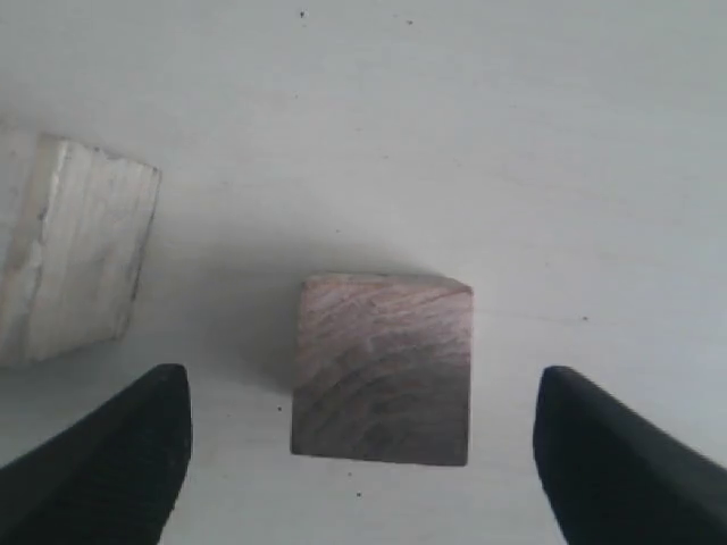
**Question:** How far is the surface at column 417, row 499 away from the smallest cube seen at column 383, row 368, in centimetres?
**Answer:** 6.5cm

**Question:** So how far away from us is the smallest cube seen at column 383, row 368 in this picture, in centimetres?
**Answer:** 11.7cm

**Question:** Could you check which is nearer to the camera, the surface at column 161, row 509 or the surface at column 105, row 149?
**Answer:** The surface at column 161, row 509

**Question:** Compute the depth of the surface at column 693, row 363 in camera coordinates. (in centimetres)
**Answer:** 15.8cm

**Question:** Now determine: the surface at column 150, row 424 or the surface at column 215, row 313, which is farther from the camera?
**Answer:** The surface at column 215, row 313

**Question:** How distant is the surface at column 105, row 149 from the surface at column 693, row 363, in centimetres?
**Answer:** 17.8cm

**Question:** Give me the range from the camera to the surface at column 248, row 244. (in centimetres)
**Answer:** 16.2cm

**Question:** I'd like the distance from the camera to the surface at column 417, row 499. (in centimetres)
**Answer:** 16.2cm

